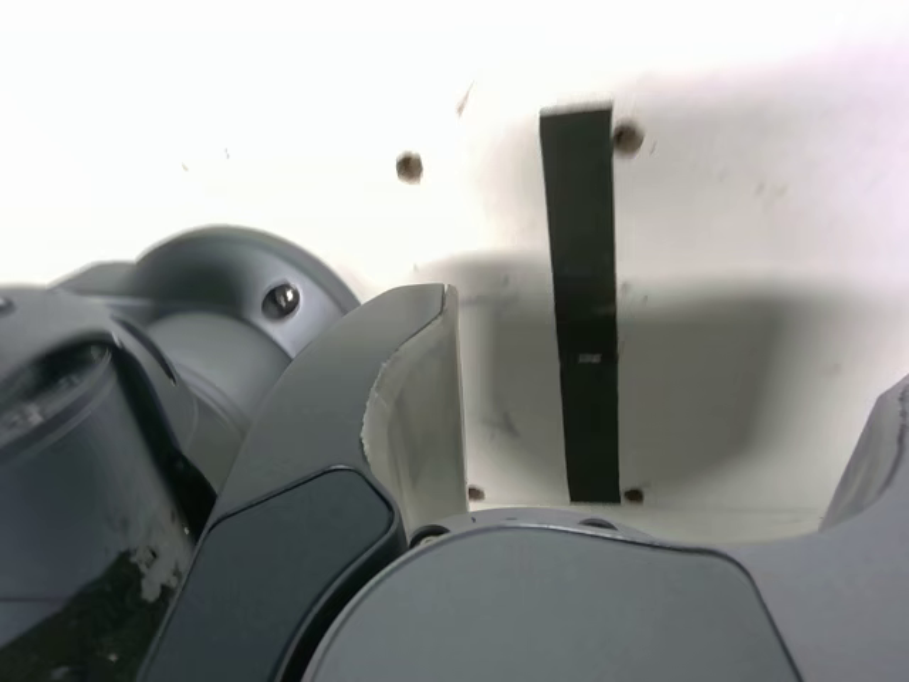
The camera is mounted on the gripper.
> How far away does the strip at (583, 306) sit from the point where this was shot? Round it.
Approximately 0.18 meters
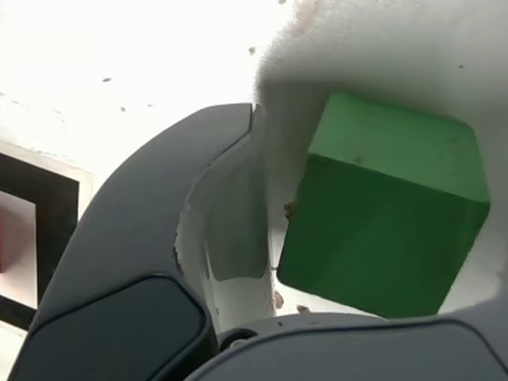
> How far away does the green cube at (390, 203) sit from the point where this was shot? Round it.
Approximately 0.11 meters
